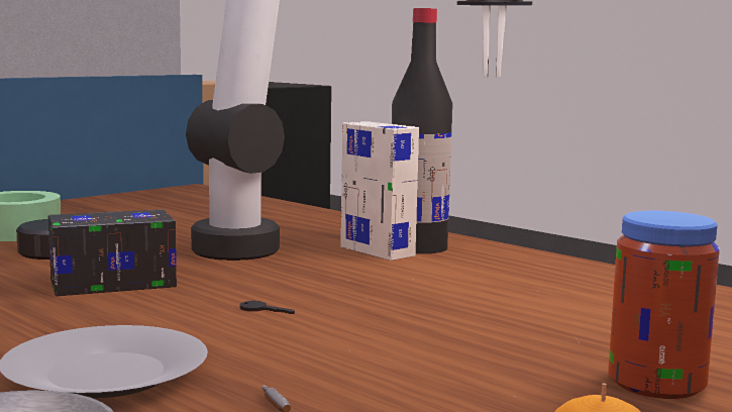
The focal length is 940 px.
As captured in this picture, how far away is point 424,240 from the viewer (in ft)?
3.845

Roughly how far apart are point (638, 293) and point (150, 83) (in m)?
1.101

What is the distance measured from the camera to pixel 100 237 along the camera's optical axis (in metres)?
0.956

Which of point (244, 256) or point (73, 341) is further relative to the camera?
point (244, 256)

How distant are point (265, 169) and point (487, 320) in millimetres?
363

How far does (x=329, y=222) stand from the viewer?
4.475 ft

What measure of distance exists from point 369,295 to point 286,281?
104 mm

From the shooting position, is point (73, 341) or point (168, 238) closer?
point (73, 341)

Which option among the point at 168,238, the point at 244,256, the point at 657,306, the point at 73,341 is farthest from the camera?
the point at 244,256

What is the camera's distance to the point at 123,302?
0.934 metres

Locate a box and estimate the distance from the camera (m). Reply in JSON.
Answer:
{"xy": [380, 189], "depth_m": 1.135}

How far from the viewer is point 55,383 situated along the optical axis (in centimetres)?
70.2

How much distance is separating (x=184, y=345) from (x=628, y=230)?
363mm

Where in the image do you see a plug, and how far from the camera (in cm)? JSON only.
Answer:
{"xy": [277, 399], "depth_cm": 67.0}

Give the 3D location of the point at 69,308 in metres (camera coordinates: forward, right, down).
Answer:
(0.909, -0.290, 0.100)

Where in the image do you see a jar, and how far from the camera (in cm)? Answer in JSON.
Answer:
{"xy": [663, 303], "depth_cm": 69.3}

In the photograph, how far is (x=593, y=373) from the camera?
0.763 metres

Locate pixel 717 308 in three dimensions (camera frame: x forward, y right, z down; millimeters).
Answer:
(958, 355, 104)

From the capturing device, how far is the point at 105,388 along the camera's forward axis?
0.694 metres

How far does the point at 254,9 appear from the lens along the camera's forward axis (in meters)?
1.106
